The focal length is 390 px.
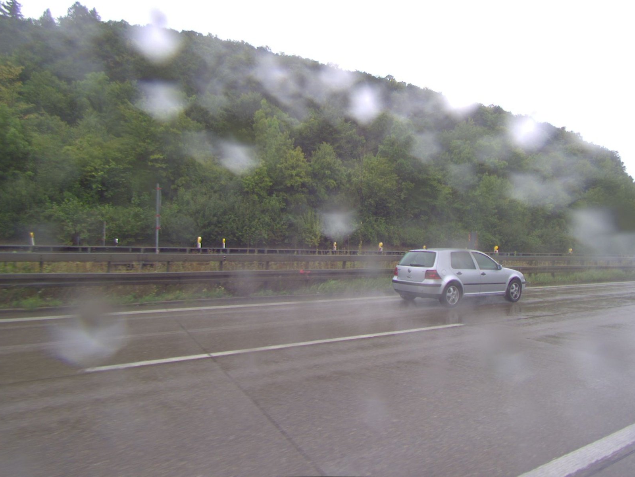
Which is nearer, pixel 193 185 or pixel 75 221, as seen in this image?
pixel 75 221

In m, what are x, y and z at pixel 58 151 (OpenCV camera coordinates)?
(-21.71, -7.02, 33.53)

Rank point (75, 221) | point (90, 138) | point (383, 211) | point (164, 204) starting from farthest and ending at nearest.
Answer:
point (383, 211) → point (90, 138) → point (164, 204) → point (75, 221)

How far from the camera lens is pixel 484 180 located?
58679 millimetres

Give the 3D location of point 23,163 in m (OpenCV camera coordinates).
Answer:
(-22.46, -5.48, 30.61)

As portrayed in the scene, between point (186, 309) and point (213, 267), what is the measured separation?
1.21 m

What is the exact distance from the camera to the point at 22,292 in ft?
28.0

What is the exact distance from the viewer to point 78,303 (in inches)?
336

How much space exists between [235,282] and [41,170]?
2735cm

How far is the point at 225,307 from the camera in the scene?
10160mm

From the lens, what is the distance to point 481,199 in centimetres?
5613

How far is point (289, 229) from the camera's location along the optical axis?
3801 centimetres

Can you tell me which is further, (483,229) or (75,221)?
(483,229)

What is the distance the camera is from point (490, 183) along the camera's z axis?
5799 centimetres

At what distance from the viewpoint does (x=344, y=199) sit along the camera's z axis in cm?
4400

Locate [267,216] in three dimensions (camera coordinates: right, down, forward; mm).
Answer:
(-4672, -1961, 36929)

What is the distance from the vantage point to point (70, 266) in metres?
8.82

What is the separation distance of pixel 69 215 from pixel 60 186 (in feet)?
10.8

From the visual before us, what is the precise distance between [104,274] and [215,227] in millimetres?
25214

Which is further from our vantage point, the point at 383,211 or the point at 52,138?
the point at 383,211

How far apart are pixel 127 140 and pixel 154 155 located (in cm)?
262

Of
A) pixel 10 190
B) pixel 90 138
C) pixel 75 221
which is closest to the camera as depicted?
pixel 10 190

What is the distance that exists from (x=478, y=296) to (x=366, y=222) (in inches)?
1334
